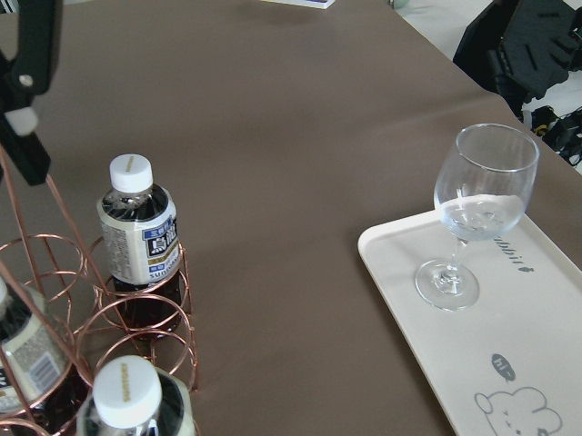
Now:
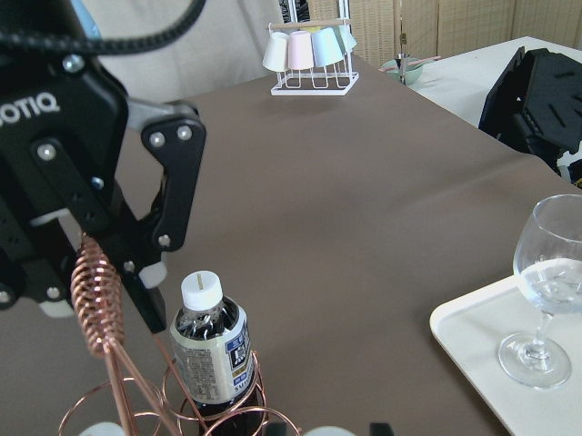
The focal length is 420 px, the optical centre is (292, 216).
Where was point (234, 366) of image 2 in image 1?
[150, 254]
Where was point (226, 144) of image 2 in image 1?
[192, 46]
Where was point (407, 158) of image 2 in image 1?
[375, 83]
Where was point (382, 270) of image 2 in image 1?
[325, 189]
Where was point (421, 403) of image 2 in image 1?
[335, 312]
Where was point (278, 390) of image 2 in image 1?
[204, 289]
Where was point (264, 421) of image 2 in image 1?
[183, 314]
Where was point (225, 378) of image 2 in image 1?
[140, 263]
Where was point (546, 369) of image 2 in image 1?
[455, 293]
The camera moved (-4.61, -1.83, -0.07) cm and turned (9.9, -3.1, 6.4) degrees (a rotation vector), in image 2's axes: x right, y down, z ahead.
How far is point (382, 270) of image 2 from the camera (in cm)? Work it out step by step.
Match in image 1: (325, 189)
Lens distortion: small
With the camera's turn undone = (325, 189) rotated by (-9.9, 3.1, -6.4) degrees = (349, 257)
Shift in x = 349 - 382 = -33 px
Pixels from centre = 349 - 292 = 57 px
Depth = (focal length * move right - pixels from centre * move ahead) / shift = (420 * (-4.61) - 57 * (-0.07)) / (-33) = (-1936.2 - (-3.99)) / (-33) = -1932.21 / (-33) = 58.6 cm
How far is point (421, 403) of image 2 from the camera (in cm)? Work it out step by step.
Match in image 1: (335, 312)
Lens distortion: small
With the camera's turn undone = (335, 312) rotated by (-9.9, 3.1, -6.4) degrees = (377, 386)
Shift in x = 377 - 421 = -44 px
Pixels from centre = 377 - 292 = 85 px
Depth = (focal length * move right - pixels from centre * move ahead) / shift = (420 * (-4.61) - 85 * (-0.07)) / (-44) = (-1936.2 - (-5.95)) / (-44) = -1930.25 / (-44) = 43.9 cm
